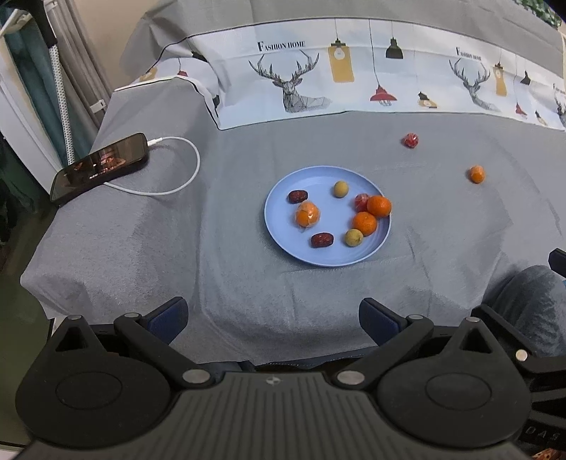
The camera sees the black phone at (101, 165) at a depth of 11.7 inches.
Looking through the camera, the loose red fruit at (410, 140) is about 19.1 inches away.
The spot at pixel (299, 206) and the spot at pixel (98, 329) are 14.8 inches apart.
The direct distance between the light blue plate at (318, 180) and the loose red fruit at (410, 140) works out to 9.5 inches.
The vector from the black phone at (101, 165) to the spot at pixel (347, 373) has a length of 14.8 inches.
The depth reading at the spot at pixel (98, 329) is 3.2 inches.
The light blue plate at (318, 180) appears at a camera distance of 17.8 inches.
